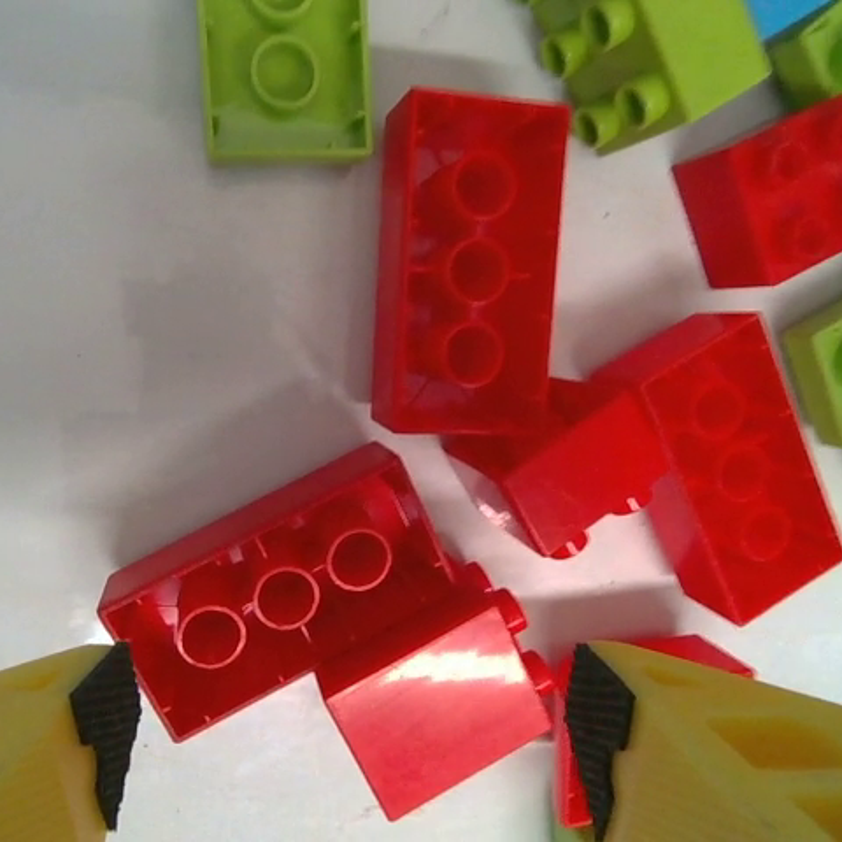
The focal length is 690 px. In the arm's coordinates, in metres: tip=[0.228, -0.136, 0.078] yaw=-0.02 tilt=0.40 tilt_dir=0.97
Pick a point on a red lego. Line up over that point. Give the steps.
Red lego: at (470, 211)
Spot straight below the gripper: (298, 573)
Gap right in the picture ≈ 0.034 m
Gap up in the picture ≈ 0.070 m
Picture right, in the arm's axes = (cos(yaw), sin(yaw)) = (cos(-0.02), sin(-0.02)) = (1.000, -0.020)
Picture up, in the arm's axes = (-sin(yaw), cos(yaw)) = (0.020, 1.000)
Move = gap right * picture right + gap up * picture up = 0.034 * (1.000, -0.020) + 0.070 * (0.020, 1.000) = (0.035, 0.069) m
New position = tip + move = (0.228, -0.136) + (0.035, 0.069) = (0.263, -0.067) m
Length of the move = sqrt(0.035^2 + 0.069^2) = 0.077 m
Lined up before the move (within 0.02 m)? 0.077 >= 0.02, so no
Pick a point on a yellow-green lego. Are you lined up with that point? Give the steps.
Yellow-green lego: at (841, 351)
Spot straight below the gripper: (298, 573)
Gap right in the picture ≈ 0.134 m
Gap up in the picture ≈ 0.042 m
Picture right, in the arm's axes = (cos(yaw), sin(yaw)) = (cos(-0.02), sin(-0.02)) = (1.000, -0.020)
Picture up, in the arm's axes = (-sin(yaw), cos(yaw)) = (0.020, 1.000)
Move = gap right * picture right + gap up * picture up = 0.134 * (1.000, -0.020) + 0.042 * (0.020, 1.000) = (0.135, 0.039) m
New position = tip + move = (0.228, -0.136) + (0.135, 0.039) = (0.363, -0.097) m
Length of the move = sqrt(0.135^2 + 0.039^2) = 0.141 m
Lined up (within 0.02 m)? 0.141 >= 0.02, so no
